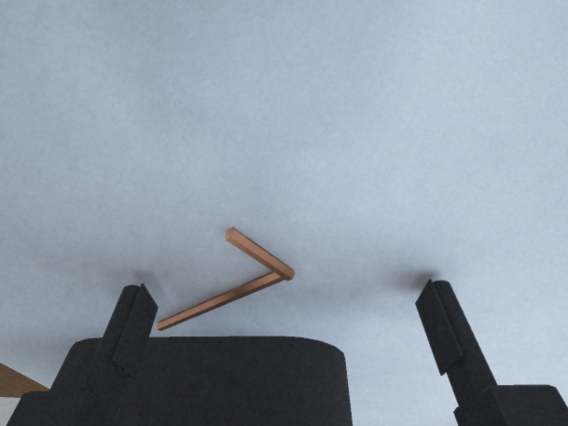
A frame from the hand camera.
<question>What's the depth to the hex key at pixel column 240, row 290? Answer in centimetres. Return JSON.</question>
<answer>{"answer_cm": 12}</answer>
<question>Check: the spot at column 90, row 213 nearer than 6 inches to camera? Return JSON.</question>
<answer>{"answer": true}</answer>
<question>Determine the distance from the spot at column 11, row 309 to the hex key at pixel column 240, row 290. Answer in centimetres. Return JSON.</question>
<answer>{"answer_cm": 12}</answer>
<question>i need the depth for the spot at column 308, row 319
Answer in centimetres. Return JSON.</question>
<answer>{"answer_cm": 15}</answer>
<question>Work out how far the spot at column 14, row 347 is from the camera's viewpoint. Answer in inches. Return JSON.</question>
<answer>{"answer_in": 7}</answer>
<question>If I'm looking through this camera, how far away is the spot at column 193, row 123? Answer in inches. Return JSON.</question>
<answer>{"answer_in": 3}</answer>
